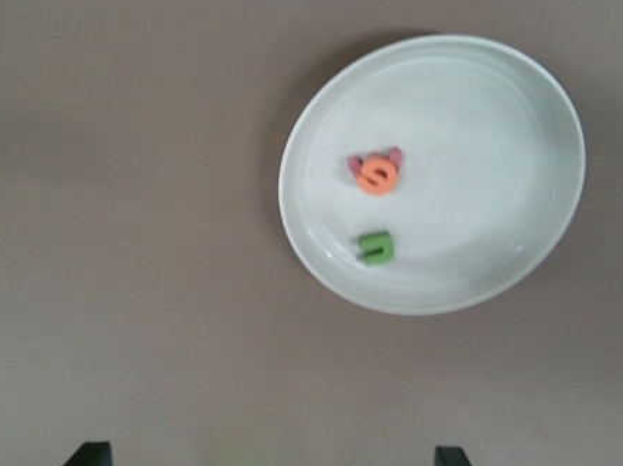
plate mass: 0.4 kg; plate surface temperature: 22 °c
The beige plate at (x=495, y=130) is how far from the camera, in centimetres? about 35.9 cm
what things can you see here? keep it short a plate, small colorful letter-like pieces, a plain surface, dark gripper tips
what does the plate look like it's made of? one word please ceramic
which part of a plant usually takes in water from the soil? the roots
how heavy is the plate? the plate's mass is 0.4 kg.
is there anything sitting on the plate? yes, there are some small colorful pieces on it.
